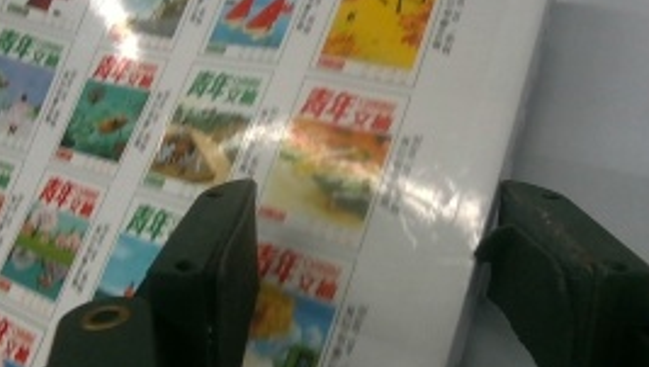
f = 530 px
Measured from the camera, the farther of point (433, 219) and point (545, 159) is point (545, 159).
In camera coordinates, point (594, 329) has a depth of 2.6 inches.
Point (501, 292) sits 3.4 inches from the camera.
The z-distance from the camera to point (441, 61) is 3.9 inches.
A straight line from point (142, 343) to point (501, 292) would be 2.2 inches long.
